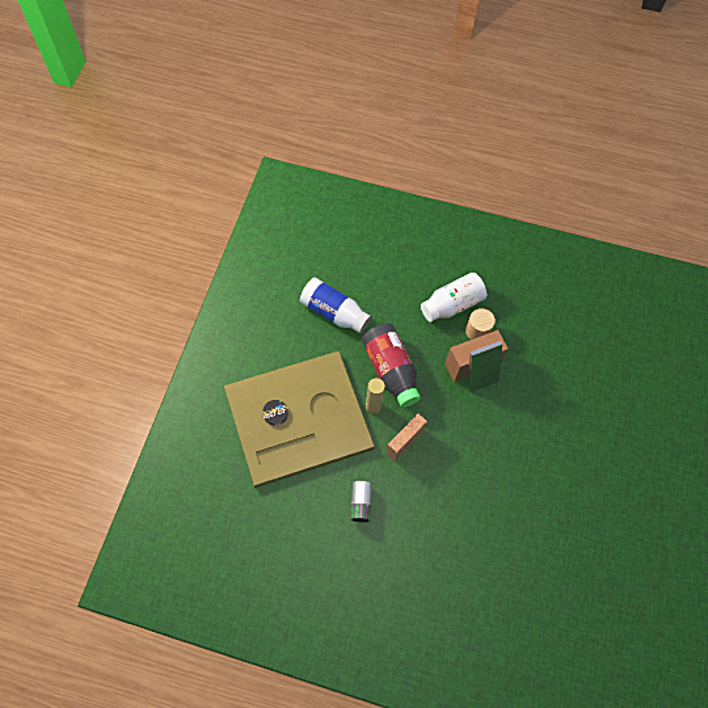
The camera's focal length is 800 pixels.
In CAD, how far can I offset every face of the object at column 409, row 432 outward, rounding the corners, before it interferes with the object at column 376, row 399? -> 4.9 cm
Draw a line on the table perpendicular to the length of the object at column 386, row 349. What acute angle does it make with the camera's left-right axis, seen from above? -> 27 degrees
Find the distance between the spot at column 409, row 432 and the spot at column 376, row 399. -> 6.2 cm
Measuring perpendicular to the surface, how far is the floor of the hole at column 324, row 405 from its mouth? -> 0.5 cm
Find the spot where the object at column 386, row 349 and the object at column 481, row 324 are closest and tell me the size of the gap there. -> 10.1 cm
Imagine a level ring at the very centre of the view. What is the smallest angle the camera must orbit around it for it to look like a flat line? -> 66 degrees
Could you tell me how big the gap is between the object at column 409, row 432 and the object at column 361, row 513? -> 4.8 cm
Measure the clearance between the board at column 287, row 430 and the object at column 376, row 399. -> 0.9 cm
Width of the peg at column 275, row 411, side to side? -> 3.5 cm
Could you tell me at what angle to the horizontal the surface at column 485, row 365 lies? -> 74 degrees
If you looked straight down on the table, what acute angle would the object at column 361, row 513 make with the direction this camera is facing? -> 1 degree
